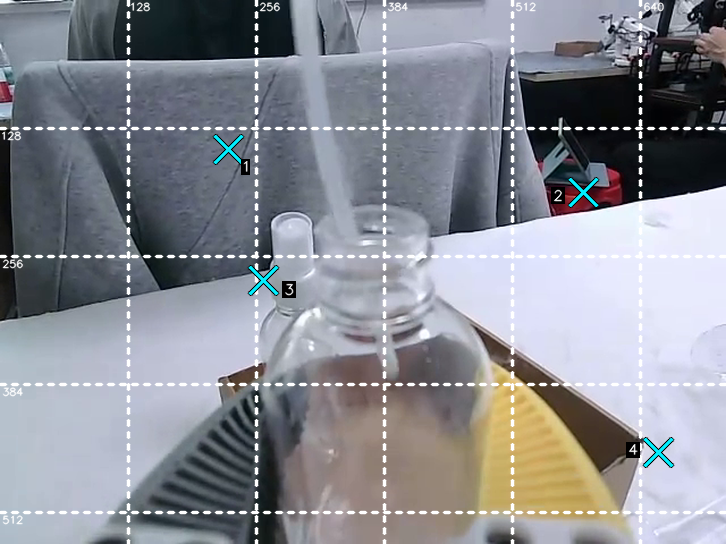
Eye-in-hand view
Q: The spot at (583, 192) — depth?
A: 119.3 centimeters.
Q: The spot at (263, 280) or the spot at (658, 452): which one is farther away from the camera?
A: The spot at (263, 280).
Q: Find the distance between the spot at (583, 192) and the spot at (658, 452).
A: 100.7 centimeters.
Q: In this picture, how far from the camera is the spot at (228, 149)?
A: 42.5 centimeters.
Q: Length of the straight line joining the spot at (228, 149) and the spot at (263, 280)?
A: 12.7 centimeters.
